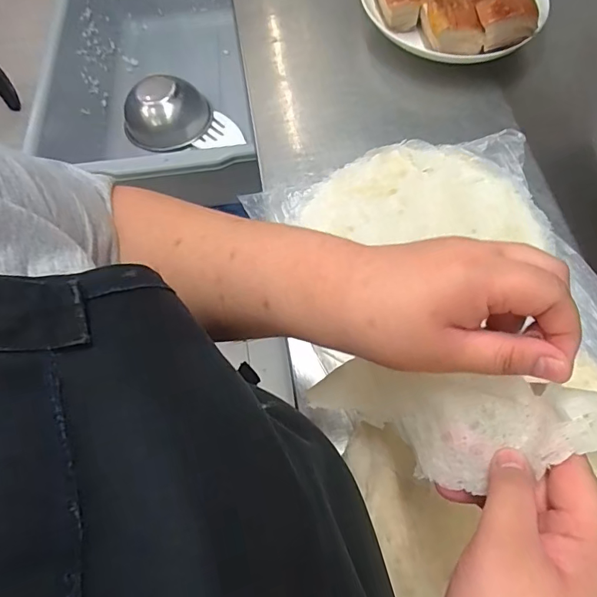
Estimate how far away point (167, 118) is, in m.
0.854
